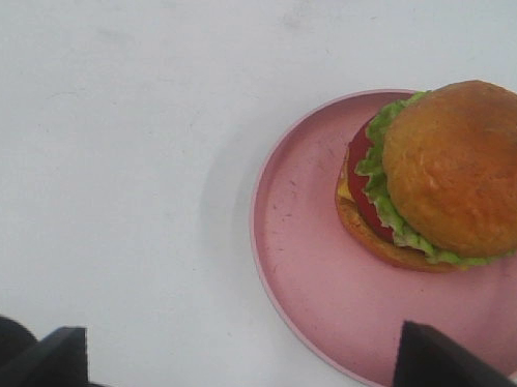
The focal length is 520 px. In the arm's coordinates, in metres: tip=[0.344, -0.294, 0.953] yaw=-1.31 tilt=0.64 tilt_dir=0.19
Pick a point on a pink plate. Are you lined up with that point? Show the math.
Pink plate: at (325, 300)
Spot straight below the gripper: (215, 369)
Gap right in the image ≈ 0.071 m
Gap up in the image ≈ 0.043 m
Image right, in the arm's axes = (cos(yaw), sin(yaw)) = (cos(-1.31), sin(-1.31)) = (0.258, -0.966)
Image up, in the arm's axes = (-sin(yaw), cos(yaw)) = (0.966, 0.258)
Move = gap right × image right + gap up × image up = 0.071 × (0.258, -0.966) + 0.043 × (0.966, 0.258) = (0.060, -0.057) m
Target = tip + move = (0.344, -0.294) + (0.060, -0.057) = (0.404, -0.351) m
Distance to move = √(0.060² + (-0.057)²) = 0.083 m
Lined up (within 0.02 m)? 0.083 ≥ 0.02, so no
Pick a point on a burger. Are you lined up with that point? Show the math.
Burger: at (455, 174)
Spot straight below the gripper: (215, 369)
Gap right in the image ≈ 0.119 m
Gap up in the image ≈ 0.098 m
Image right, in the arm's axes = (cos(yaw), sin(yaw)) = (cos(-1.31), sin(-1.31)) = (0.258, -0.966)
Image up, in the arm's axes = (-sin(yaw), cos(yaw)) = (0.966, 0.258)
Move = gap right × image right + gap up × image up = 0.119 × (0.258, -0.966) + 0.098 × (0.966, 0.258) = (0.125, -0.090) m
Target = tip + move = (0.344, -0.294) + (0.125, -0.090) = (0.469, -0.384) m
Distance to move = √(0.125² + (-0.090)²) = 0.154 m
Lined up (within 0.02 m)? 0.154 ≥ 0.02, so no
